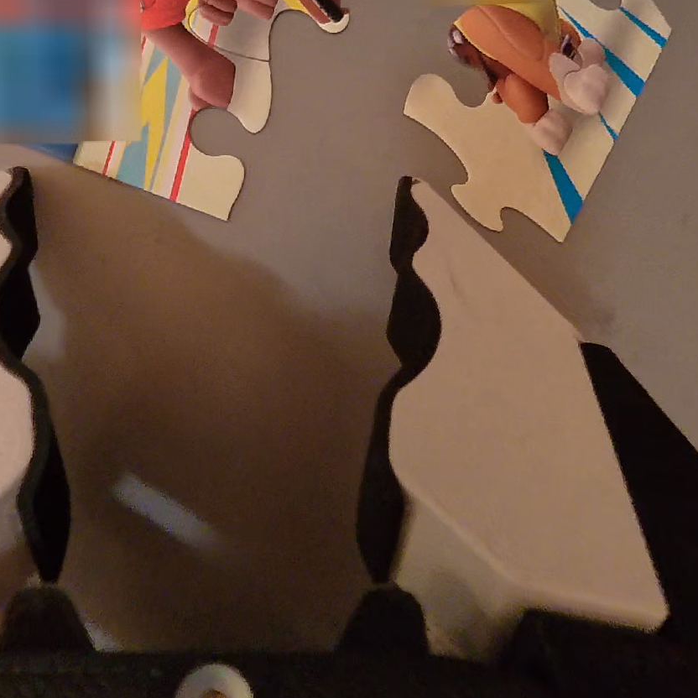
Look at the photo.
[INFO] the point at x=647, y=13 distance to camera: 0.222 metres
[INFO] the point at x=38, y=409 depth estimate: 0.076 metres
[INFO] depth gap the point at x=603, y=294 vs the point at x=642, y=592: 0.135 metres
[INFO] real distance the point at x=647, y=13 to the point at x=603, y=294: 0.095 metres
